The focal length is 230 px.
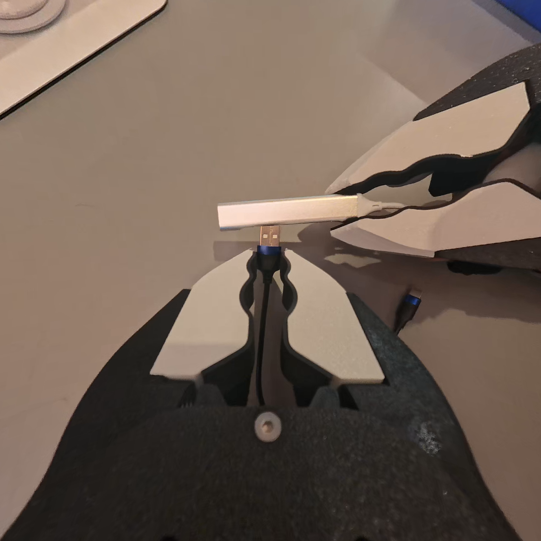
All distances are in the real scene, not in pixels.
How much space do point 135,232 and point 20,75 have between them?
165mm

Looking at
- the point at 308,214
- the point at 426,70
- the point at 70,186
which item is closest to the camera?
the point at 308,214

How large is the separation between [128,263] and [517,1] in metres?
0.520

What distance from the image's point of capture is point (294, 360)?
70 mm

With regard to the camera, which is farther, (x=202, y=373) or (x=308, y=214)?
(x=308, y=214)

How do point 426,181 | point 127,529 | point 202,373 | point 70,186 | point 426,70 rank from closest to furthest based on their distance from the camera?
point 127,529, point 202,373, point 70,186, point 426,181, point 426,70

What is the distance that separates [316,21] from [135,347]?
0.345m

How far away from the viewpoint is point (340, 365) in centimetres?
6.7

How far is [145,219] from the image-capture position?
0.176 m

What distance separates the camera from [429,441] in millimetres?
51

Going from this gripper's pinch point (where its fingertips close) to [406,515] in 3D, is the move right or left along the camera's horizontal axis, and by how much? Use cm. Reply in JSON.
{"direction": "right", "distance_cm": 2.4}

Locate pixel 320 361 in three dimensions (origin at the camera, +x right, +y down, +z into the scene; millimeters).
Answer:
(15, 27, 68)

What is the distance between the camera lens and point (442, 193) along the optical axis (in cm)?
14.3

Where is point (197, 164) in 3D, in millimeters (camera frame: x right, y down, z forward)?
(-62, -89, 191)

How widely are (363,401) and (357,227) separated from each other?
9.4cm

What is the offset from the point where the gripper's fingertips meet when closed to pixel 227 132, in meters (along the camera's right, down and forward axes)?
(-0.037, -0.112, 0.057)

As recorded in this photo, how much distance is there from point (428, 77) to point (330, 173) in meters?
0.168

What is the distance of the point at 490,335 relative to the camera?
0.187m

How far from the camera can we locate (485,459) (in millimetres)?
166

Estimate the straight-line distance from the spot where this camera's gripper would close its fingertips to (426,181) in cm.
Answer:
17.8

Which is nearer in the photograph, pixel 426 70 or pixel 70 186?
pixel 70 186

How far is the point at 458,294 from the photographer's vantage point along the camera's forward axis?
192 mm

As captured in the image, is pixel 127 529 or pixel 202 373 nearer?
pixel 127 529

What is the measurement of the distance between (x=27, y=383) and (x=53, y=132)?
7.39 inches

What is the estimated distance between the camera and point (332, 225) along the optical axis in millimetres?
193

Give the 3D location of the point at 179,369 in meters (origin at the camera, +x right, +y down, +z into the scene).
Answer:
(-0.026, 0.028, 0.064)

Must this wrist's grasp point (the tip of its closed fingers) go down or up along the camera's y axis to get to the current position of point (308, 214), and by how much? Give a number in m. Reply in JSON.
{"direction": "up", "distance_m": 0.023}
